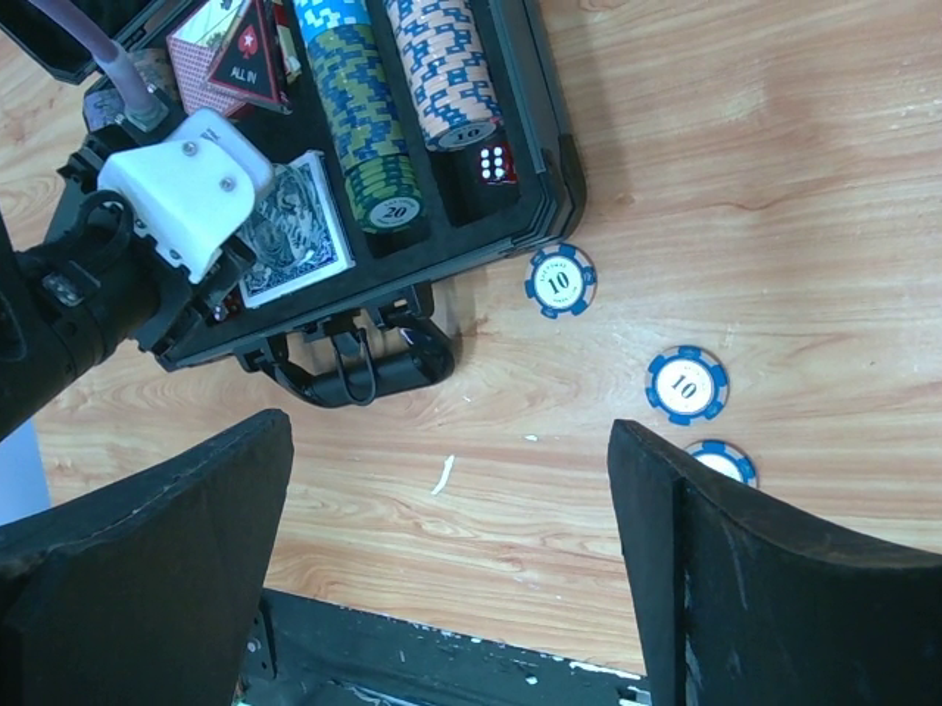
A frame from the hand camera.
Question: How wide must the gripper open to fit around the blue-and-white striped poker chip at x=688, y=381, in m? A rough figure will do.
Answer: Approximately 0.04 meters.

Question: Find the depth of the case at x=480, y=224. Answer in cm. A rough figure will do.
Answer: Its depth is about 30 centimeters.

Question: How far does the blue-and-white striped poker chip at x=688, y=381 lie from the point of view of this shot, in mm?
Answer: Around 309 millimeters.

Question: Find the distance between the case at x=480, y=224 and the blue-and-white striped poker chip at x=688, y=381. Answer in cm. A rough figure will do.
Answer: roughly 13 centimeters

